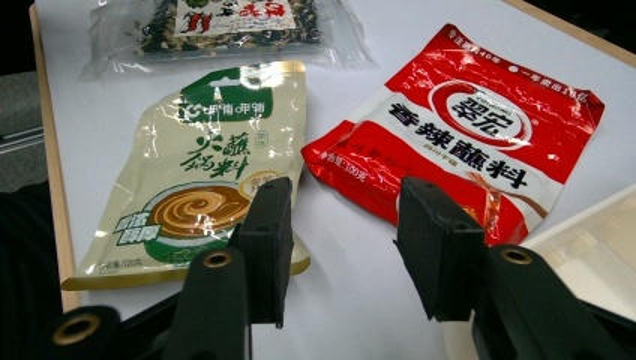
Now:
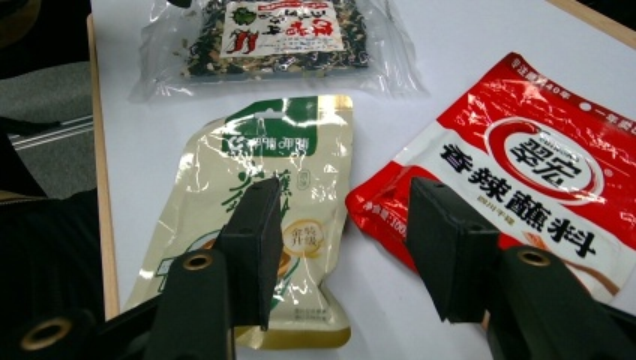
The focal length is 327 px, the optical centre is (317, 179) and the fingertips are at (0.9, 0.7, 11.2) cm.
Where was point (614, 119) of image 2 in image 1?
[537, 78]
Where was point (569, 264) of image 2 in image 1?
[504, 193]
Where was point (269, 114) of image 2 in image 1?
[225, 82]
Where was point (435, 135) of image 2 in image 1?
[384, 97]
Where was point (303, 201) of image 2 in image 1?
[261, 157]
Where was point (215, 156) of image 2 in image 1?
[172, 124]
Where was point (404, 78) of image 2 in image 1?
[354, 52]
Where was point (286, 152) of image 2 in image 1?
[243, 116]
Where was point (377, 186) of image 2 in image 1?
[332, 140]
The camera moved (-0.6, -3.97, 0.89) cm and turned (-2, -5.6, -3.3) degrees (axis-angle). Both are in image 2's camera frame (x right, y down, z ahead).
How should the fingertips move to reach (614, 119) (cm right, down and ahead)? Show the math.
Same point in image 1: (537, 78)
Lens distortion: small
Without the rotation = (537, 78) rotated by (2, 5.6, 3.3) degrees = (596, 72)
Parallax in y = 72 − 119 = -47 px
Pixels from centre = 72 − 179 = -107 px
Depth = (focal length × move down − pixels from centre × move ahead) / parallax = (327 × (-3.97) − (-107) × 0.89) / (-47) = (-1298.19 − (-95.23)) / (-47) = -1202.96 / (-47) = 25.6 cm
Right of the camera ≈ 23.5 cm
Down from the camera ≈ -4.8 cm
Offset = (right, down, depth) − fingertips = (23.5, -4.8, 25.6) − (0.9, 0.7, 11.2) = (22.6, -5.5, 14.4) cm
Between the fingers? no
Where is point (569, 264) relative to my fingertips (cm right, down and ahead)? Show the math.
Same point in image 1: (504, 193)
Lens distortion: small
Without the rotation = (504, 193) rotated by (2, 5.6, 3.3) degrees = (548, 194)
Parallax in y = 194 − 264 = -70 px
Pixels from centre = 194 − 179 = 15 px
Depth = (focal length × move down − pixels from centre × move ahead) / parallax = (327 × (-3.97) − 15 × 0.89) / (-70) = (-1298.19 − 13.35) / (-70) = -1311.54 / (-70) = 18.7 cm
Right of the camera ≈ 14.6 cm
Down from the camera ≈ 4.9 cm
Offset = (right, down, depth) − fingertips = (14.6, 4.9, 18.7) − (0.9, 0.7, 11.2) = (13.7, 4.2, 7.5) cm
Between the fingers? no
